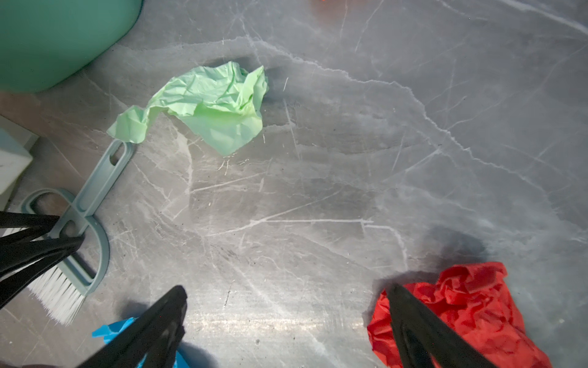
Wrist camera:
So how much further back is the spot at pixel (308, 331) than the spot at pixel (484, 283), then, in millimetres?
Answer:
Around 44 millimeters, I think.
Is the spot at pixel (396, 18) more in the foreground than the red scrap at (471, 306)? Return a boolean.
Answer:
false
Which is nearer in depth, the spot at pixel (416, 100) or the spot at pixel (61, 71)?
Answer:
the spot at pixel (416, 100)
